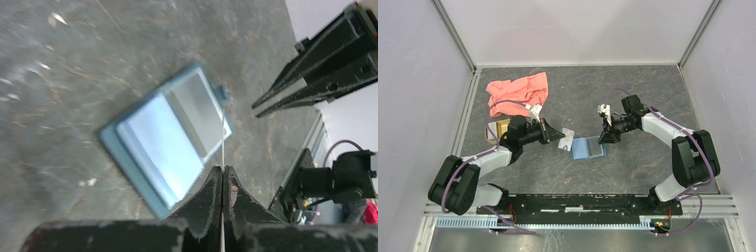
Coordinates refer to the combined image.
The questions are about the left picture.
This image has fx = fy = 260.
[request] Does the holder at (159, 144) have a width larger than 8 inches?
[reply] no
